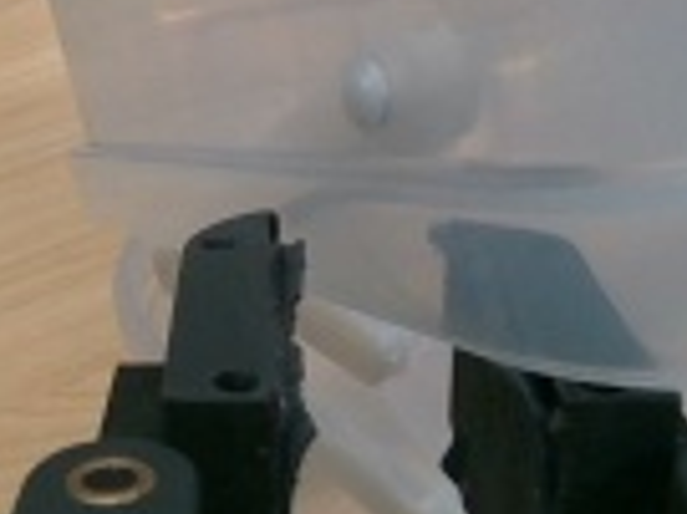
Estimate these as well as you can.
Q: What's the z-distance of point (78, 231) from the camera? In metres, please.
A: approximately 0.358 m
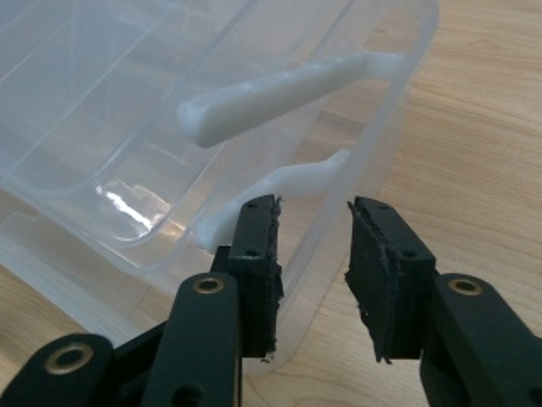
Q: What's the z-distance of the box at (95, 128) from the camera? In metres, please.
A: approximately 0.276 m
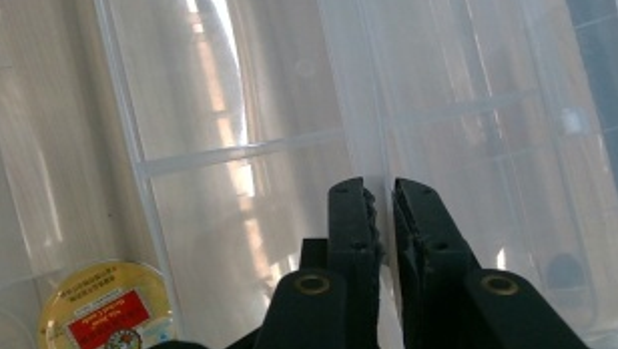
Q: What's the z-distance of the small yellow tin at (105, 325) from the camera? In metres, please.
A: approximately 0.233 m
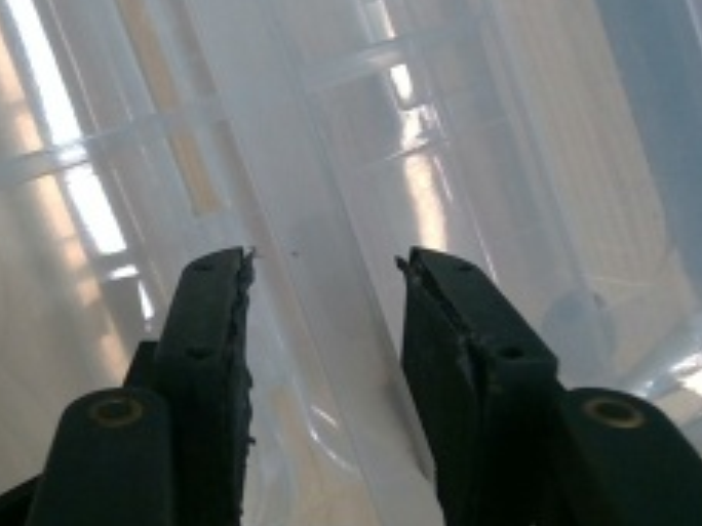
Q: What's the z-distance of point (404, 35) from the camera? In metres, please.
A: approximately 0.303 m
